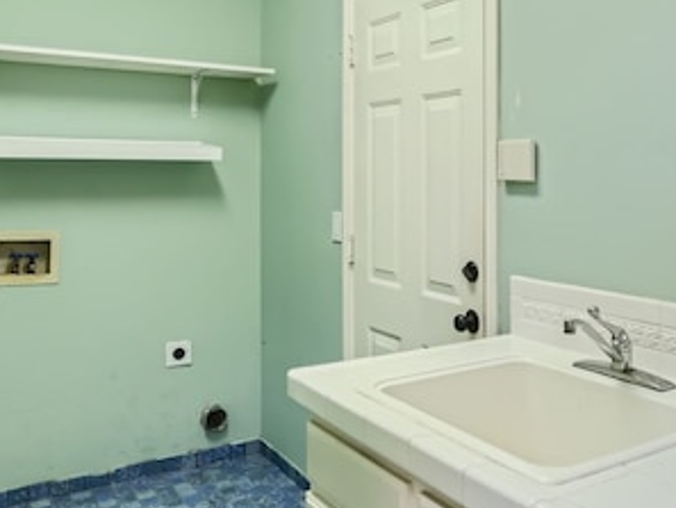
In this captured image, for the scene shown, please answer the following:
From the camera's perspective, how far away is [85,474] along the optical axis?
3463 millimetres

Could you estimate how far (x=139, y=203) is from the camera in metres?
3.47

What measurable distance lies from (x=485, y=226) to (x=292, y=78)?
152 centimetres

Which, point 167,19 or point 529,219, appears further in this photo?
point 167,19

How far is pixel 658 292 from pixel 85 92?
2.62 metres

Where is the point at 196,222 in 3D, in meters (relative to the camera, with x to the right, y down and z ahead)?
(-0.63, -0.16, 3.58)

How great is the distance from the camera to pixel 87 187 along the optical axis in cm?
336

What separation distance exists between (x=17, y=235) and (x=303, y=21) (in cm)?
147

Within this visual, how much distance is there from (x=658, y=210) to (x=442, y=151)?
871 millimetres

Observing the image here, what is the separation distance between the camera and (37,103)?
3.25 m

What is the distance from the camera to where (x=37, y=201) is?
3.29 m

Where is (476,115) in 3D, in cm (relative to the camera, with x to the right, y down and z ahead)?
(42, -42, 212)

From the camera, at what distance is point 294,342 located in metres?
3.37

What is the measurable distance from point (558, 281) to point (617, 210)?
10.9 inches

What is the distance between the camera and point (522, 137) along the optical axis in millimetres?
1952

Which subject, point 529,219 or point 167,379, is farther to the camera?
point 167,379

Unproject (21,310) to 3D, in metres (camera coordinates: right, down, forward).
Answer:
(-1.27, 0.22, 3.32)

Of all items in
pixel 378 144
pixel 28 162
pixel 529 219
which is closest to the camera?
pixel 529 219

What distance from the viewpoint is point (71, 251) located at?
3.36 meters

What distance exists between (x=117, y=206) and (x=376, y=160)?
1333mm

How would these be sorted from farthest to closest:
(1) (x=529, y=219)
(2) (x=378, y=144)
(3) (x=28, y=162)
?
(3) (x=28, y=162) → (2) (x=378, y=144) → (1) (x=529, y=219)

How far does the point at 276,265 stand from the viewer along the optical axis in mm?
3526

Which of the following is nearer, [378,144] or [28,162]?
[378,144]
